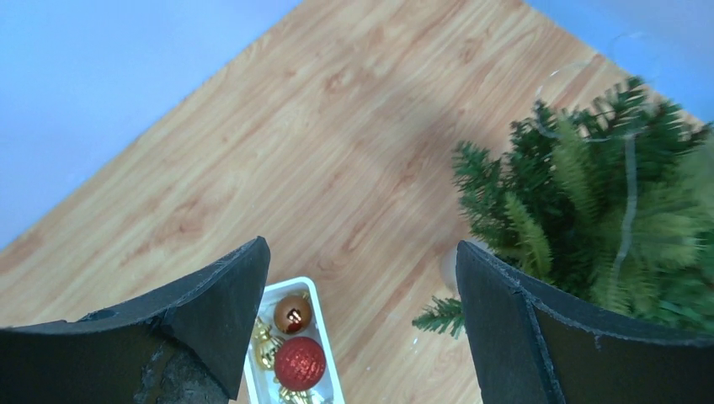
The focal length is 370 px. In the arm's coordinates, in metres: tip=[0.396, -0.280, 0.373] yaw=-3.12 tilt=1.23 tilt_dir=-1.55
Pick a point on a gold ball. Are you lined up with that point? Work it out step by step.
Gold ball: at (293, 310)
Spot straight below the gripper: (353, 307)
Offset right in the picture ≈ -0.072 m
Offset up in the picture ≈ -0.008 m
Picture right, in the arm's axes = (cos(yaw), sin(yaw)) = (cos(-3.12), sin(-3.12)) = (-1.000, -0.022)
Picture up, in the arm's axes = (-sin(yaw), cos(yaw)) = (0.022, -1.000)
Move = offset right * picture right + offset up * picture up = -0.072 * (-1.000, -0.022) + (-0.008) * (0.022, -1.000) = (0.072, 0.010) m
New position = tip + move = (0.396, -0.280) + (0.072, 0.010) = (0.468, -0.270) m
Length of the move = sqrt(0.072^2 + 0.010^2) = 0.073 m
Lined up (within 0.02 m)? 0.073 >= 0.02, so no
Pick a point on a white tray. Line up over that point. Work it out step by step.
White tray: at (263, 387)
Spot straight below the gripper: (353, 307)
Offset right in the picture ≈ -0.103 m
Offset up in the picture ≈ -0.095 m
Picture right, in the arm's axes = (cos(yaw), sin(yaw)) = (cos(-3.12), sin(-3.12)) = (-1.000, -0.022)
Picture up, in the arm's axes = (-sin(yaw), cos(yaw)) = (0.022, -1.000)
Move = offset right * picture right + offset up * picture up = -0.103 * (-1.000, -0.022) + (-0.095) * (0.022, -1.000) = (0.101, 0.097) m
New position = tip + move = (0.396, -0.280) + (0.101, 0.097) = (0.497, -0.183) m
Length of the move = sqrt(0.101^2 + 0.097^2) = 0.140 m
Lined up to begin with (within 0.02 m)? 0.140 >= 0.02, so no
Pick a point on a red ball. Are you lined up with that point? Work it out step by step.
Red ball: at (301, 362)
Spot straight below the gripper: (353, 307)
Offset right in the picture ≈ -0.055 m
Offset up in the picture ≈ -0.063 m
Picture right, in the arm's axes = (cos(yaw), sin(yaw)) = (cos(-3.12), sin(-3.12)) = (-1.000, -0.022)
Picture up, in the arm's axes = (-sin(yaw), cos(yaw)) = (0.022, -1.000)
Move = offset right * picture right + offset up * picture up = -0.055 * (-1.000, -0.022) + (-0.063) * (0.022, -1.000) = (0.054, 0.064) m
New position = tip + move = (0.396, -0.280) + (0.054, 0.064) = (0.450, -0.216) m
Length of the move = sqrt(0.054^2 + 0.064^2) = 0.084 m
Lined up (within 0.02 m)? 0.084 >= 0.02, so no
